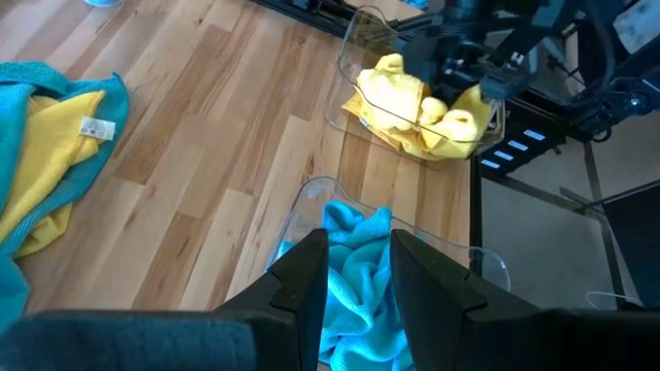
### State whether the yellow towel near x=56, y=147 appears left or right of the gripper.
left

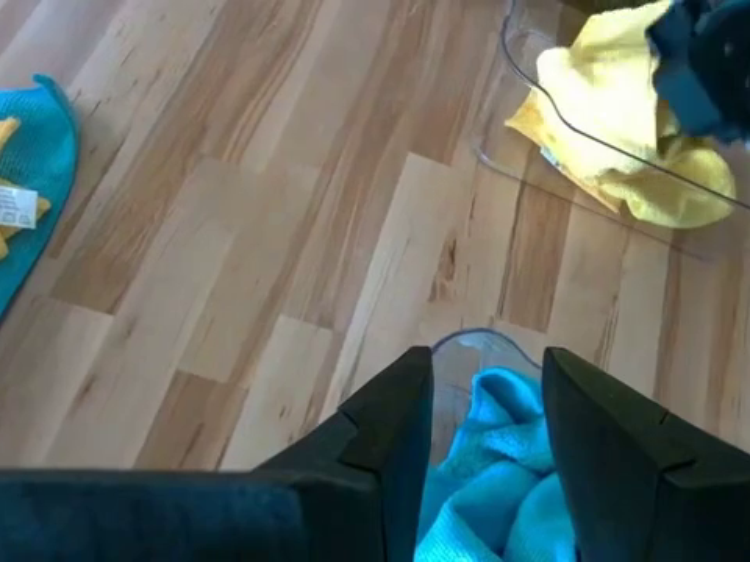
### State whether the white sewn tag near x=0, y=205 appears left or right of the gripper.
left

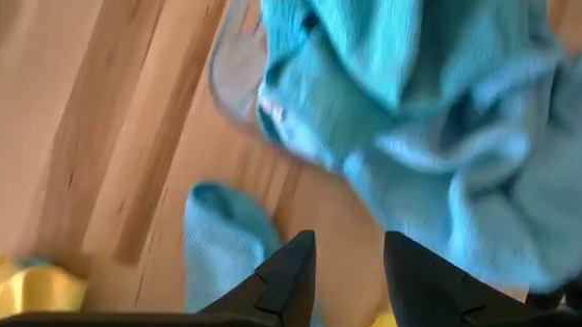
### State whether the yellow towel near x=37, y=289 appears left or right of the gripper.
left

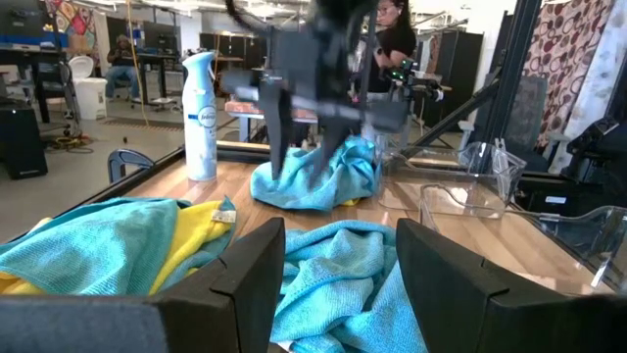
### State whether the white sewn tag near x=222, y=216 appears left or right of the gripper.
left

